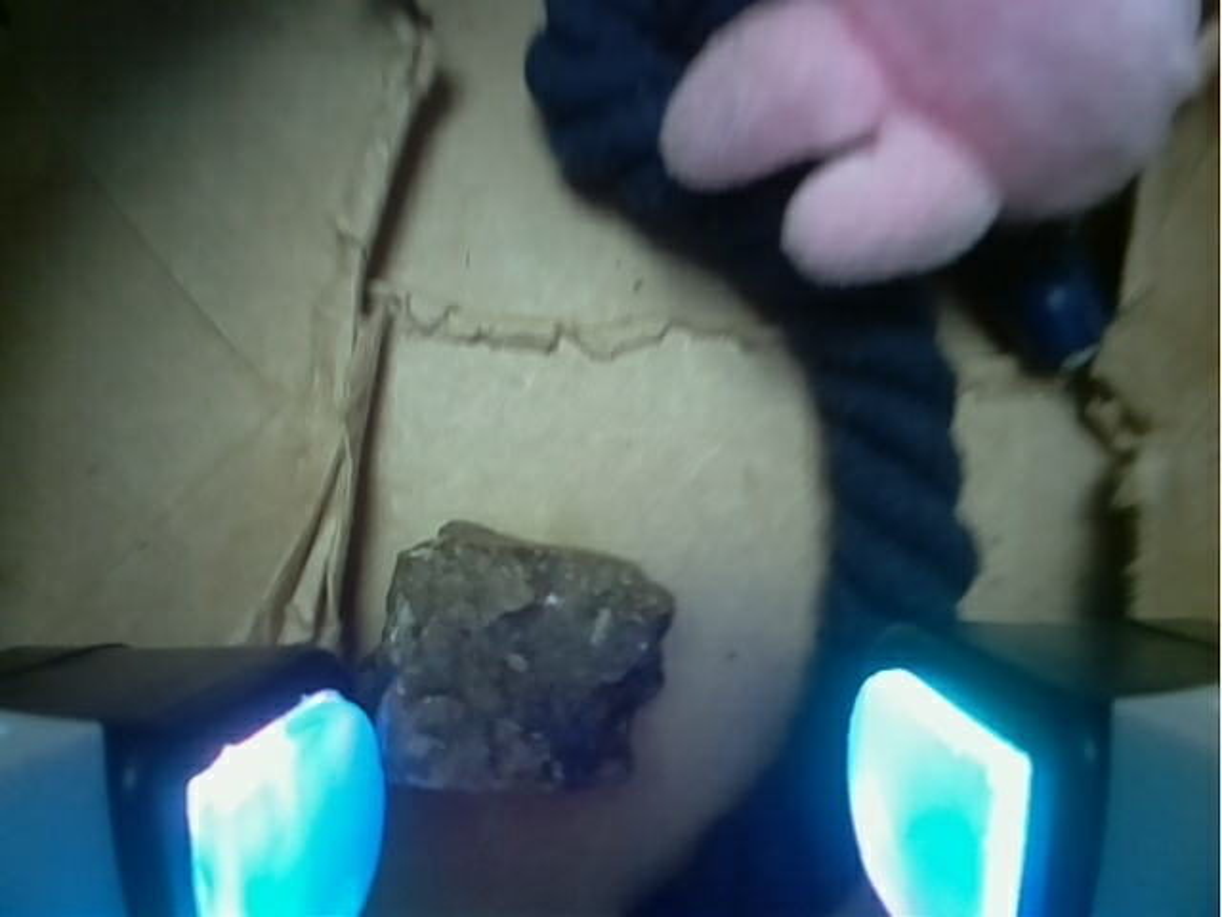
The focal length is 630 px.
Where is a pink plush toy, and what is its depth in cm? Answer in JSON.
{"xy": [951, 115], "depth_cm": 5.7}
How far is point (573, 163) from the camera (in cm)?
8.6
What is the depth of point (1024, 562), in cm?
8.5
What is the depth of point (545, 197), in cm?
9.3
